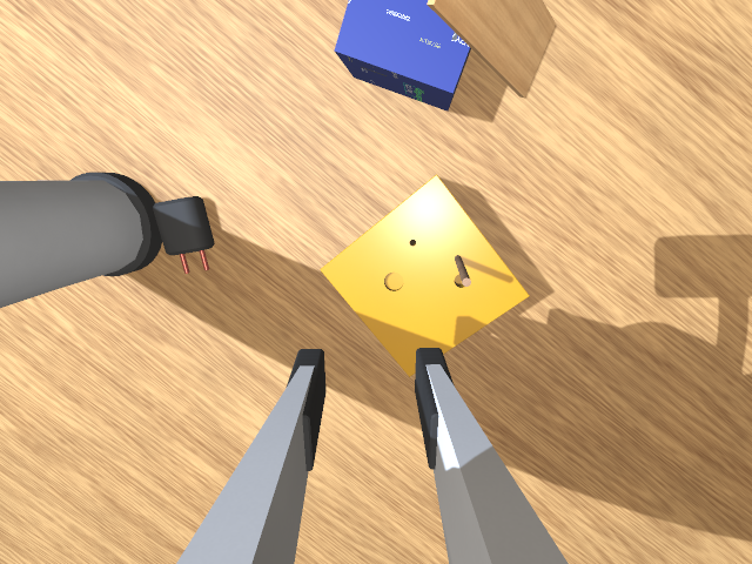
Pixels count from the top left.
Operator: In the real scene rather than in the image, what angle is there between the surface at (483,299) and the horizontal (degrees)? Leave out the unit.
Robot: 0
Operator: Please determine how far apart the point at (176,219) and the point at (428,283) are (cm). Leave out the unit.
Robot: 21.2
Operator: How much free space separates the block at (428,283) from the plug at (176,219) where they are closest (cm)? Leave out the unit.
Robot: 11.0
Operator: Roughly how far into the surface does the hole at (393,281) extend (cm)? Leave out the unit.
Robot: 0.4
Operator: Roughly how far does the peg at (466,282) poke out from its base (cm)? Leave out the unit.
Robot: 6.4
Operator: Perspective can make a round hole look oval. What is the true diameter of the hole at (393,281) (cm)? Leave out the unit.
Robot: 1.3
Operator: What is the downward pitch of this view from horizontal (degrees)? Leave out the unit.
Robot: 74
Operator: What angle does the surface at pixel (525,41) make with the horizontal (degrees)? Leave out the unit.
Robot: 56
